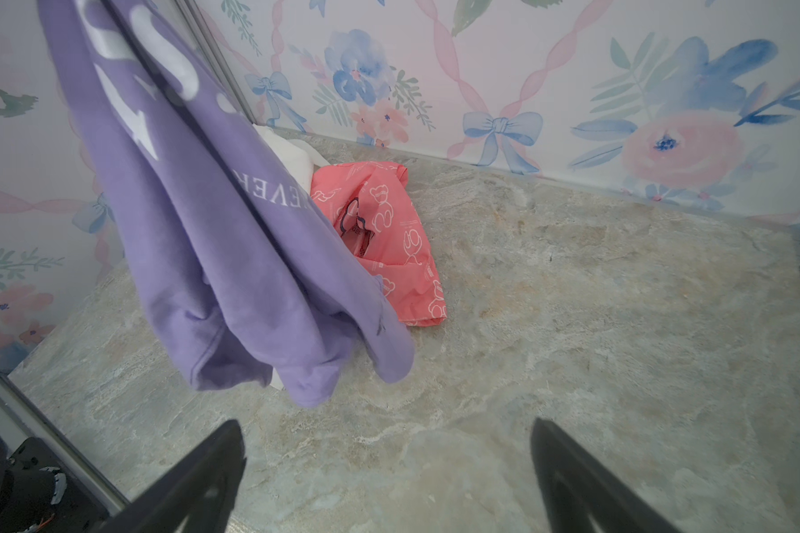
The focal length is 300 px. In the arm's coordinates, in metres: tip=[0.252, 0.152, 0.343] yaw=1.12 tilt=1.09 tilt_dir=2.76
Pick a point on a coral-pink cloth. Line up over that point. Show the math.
Coral-pink cloth: at (358, 192)
Going straight down, the gripper lands at: (424, 476)
Error right in the picture ≈ -0.072 m
Error up in the picture ≈ 0.341 m
Picture right, in the arm's axes = (cos(yaw), sin(yaw)) = (cos(1.12), sin(1.12)) = (0.436, 0.900)
Picture up, in the arm's axes = (-sin(yaw), cos(yaw)) = (-0.900, 0.436)
Move = error right * picture right + error up * picture up = -0.072 * (0.436, 0.900) + 0.341 * (-0.900, 0.436) = (-0.338, 0.084) m
Target = tip + move = (0.252, 0.152) + (-0.338, 0.084) = (-0.086, 0.236) m
Distance to move = sqrt((-0.338)^2 + 0.084^2) = 0.348 m
Lined up before the move (within 0.02 m)? 0.348 >= 0.02, so no
